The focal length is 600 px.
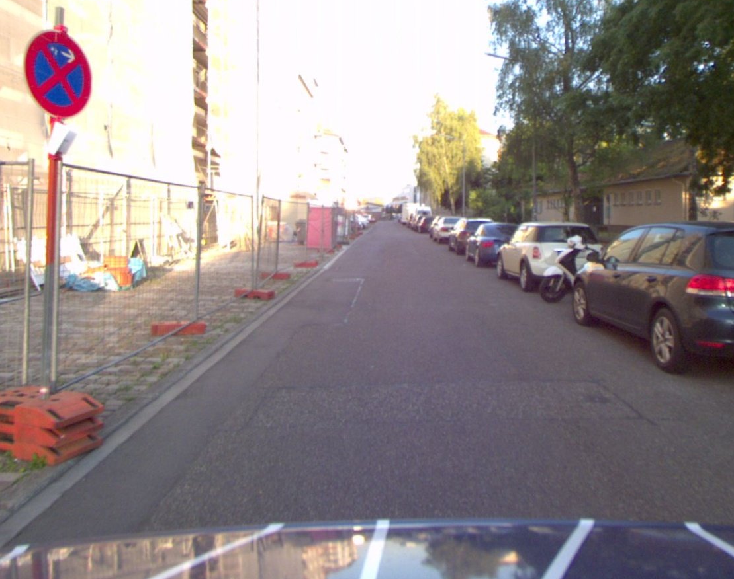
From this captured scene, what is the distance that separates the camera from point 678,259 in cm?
577

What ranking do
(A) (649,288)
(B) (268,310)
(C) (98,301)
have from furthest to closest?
(C) (98,301) > (B) (268,310) > (A) (649,288)

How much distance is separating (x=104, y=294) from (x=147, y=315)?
230 centimetres

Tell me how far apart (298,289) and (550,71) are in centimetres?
1738

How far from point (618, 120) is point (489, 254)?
529 centimetres

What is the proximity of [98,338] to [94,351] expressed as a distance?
0.82m

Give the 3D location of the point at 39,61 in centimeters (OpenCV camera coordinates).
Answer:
(-216, -152, 391)

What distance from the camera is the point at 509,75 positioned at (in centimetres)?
2910

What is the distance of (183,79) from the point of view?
69.9ft

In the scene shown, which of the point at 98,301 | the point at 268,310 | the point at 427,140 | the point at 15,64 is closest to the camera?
the point at 15,64

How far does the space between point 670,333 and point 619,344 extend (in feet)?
7.34

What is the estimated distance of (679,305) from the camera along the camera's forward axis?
5.61m

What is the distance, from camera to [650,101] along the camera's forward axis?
10994 mm

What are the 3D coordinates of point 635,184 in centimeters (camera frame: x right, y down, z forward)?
(1638, -641, 3549)

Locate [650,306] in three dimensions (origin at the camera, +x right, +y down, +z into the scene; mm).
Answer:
(2878, 156, 6047)

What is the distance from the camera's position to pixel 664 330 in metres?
5.75

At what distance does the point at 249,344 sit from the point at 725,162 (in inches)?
515

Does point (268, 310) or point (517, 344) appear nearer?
point (517, 344)

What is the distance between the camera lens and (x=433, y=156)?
72.6 m

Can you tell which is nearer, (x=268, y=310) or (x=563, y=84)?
(x=268, y=310)

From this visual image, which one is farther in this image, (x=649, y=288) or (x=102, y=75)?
(x=102, y=75)

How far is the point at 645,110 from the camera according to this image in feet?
42.9

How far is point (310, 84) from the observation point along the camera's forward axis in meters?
66.9
